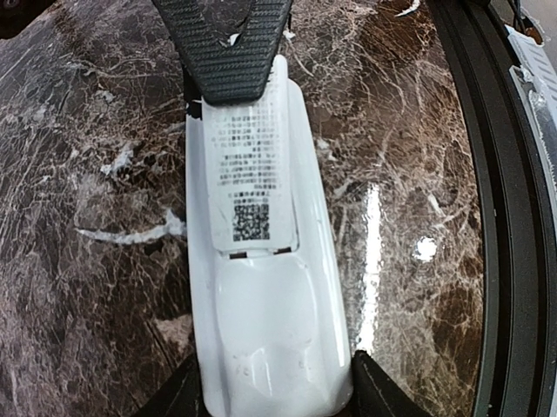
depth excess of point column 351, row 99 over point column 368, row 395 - 6.3 centimeters
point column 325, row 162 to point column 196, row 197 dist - 5.6 centimeters
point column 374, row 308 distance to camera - 10.3 centimeters
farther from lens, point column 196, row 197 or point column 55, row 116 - point column 55, row 116
